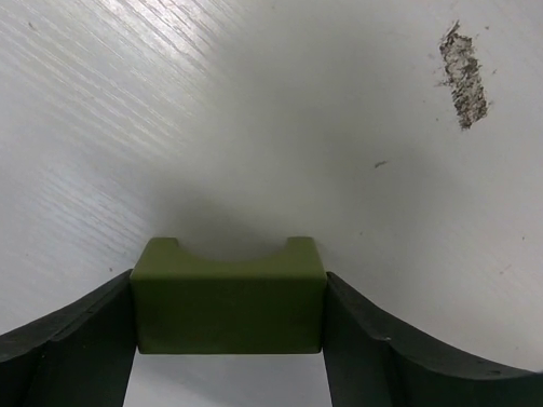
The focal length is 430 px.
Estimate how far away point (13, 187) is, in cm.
14.6
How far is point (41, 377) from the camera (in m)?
0.076
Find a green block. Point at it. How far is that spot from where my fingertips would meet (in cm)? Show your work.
Where the fingertips would meet: pixel (229, 280), depth ≈ 14.9 cm
Green block: pixel (199, 307), depth ≈ 13.1 cm
Forward = object depth − fingertip depth = 13.1 − 14.9 = -1.8 cm
Right of the fingertips ≈ -0.9 cm
Down from the fingertips ≈ 0.6 cm
Total distance = √(forward² + right² + down²) = √((-1.8)² + (-0.9)² + 0.6²) = 2.1 cm
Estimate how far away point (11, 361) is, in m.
0.068
